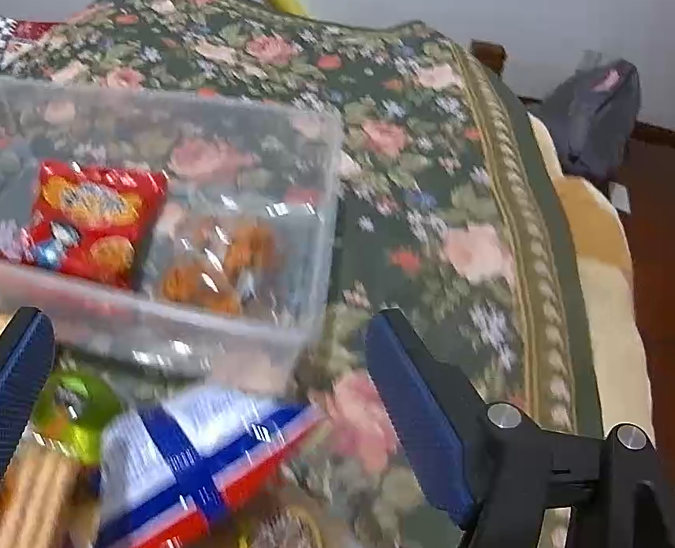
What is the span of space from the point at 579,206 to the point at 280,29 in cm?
44.7

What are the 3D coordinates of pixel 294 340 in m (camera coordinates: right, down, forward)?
(-0.017, 0.027, 0.200)

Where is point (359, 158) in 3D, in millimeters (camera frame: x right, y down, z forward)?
(21, -98, 416)

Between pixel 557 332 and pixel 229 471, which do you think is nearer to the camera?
pixel 229 471

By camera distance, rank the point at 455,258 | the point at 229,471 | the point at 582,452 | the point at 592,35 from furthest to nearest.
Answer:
1. the point at 592,35
2. the point at 455,258
3. the point at 229,471
4. the point at 582,452

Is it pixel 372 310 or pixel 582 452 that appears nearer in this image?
pixel 582 452

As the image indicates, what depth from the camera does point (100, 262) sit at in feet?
0.814

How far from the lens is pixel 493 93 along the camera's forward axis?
1.631ft

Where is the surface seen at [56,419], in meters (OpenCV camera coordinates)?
(-0.120, 0.071, 0.187)

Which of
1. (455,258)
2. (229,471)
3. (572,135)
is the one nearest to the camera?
(229,471)

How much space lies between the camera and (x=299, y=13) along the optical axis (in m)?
1.341

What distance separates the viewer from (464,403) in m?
0.088

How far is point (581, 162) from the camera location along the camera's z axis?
124.7 cm

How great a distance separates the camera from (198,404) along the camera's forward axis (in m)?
0.164

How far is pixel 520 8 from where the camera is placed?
1316 mm

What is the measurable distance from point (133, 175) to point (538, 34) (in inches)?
60.00

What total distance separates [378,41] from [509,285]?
1.309ft

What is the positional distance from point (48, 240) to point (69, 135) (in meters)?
0.117

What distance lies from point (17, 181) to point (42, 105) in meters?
0.067

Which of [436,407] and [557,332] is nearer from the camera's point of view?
[436,407]

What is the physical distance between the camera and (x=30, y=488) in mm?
150

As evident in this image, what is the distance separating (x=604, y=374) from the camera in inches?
11.71

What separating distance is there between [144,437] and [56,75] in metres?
0.433
